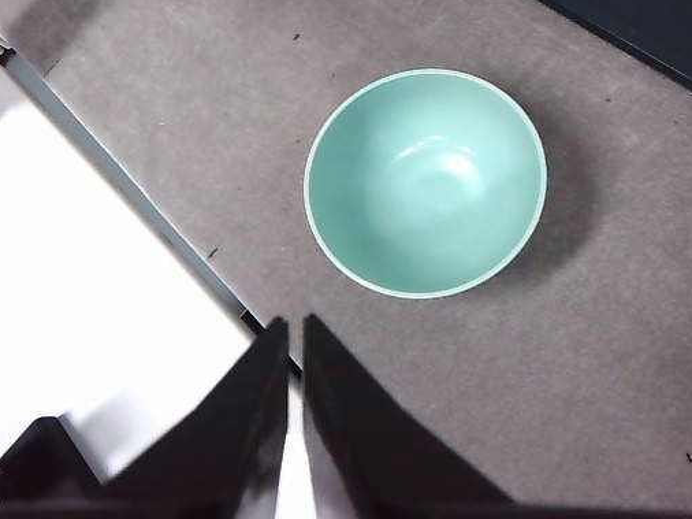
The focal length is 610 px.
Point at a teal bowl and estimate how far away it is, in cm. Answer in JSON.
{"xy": [427, 182], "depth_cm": 36.1}
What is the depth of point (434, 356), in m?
0.33
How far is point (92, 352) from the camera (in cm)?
41.0
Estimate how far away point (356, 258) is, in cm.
33.1
